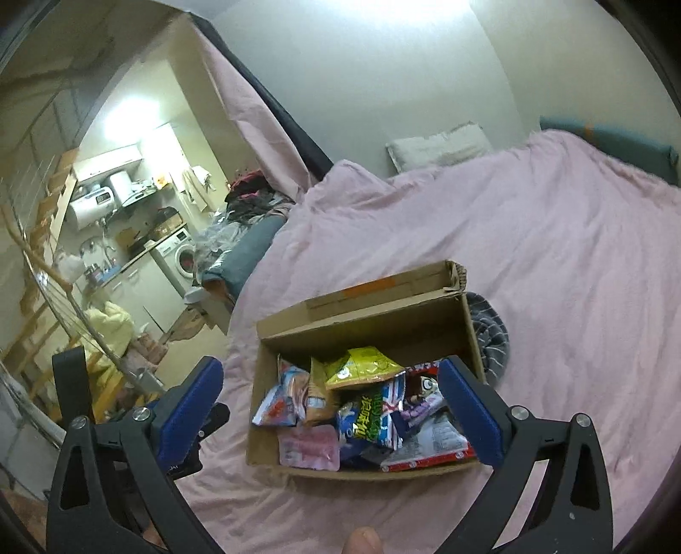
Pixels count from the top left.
(1) Can you estimate how far point x=109, y=332 is from point x=130, y=333 (m)?
Solution: 0.21 m.
(2) Find out if point x=109, y=332 is farther than 0.8 m from the camera
Return a boolean.
Solution: True
(3) Which is closer: point x=130, y=333, point x=427, y=156?
Solution: Point x=427, y=156.
(4) Which is nearest the camera out of point x=263, y=133 and point x=151, y=243?
Solution: Point x=263, y=133.
(5) Is point x=373, y=112 nearer the camera than point x=373, y=203, or is it the reverse?
Solution: Point x=373, y=203.
